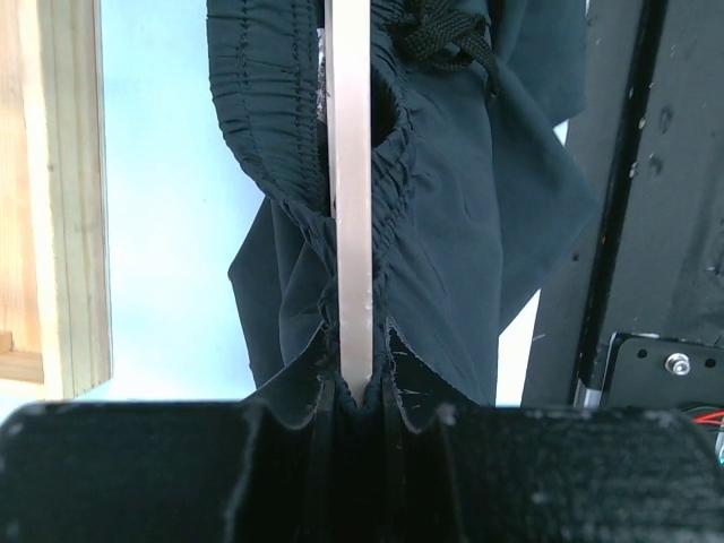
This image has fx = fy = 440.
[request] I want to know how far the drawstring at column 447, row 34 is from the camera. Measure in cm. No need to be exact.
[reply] Approx. 20 cm.
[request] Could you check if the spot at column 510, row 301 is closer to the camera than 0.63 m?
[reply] Yes.
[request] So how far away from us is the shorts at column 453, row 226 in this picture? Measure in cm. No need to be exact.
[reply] Approx. 21 cm.
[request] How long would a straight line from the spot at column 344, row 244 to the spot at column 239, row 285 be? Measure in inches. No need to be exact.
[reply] Approx. 7 in.
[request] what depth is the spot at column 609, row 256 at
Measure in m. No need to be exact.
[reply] Approx. 0.29 m.
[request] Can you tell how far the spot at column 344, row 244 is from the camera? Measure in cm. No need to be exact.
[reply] Approx. 9 cm.
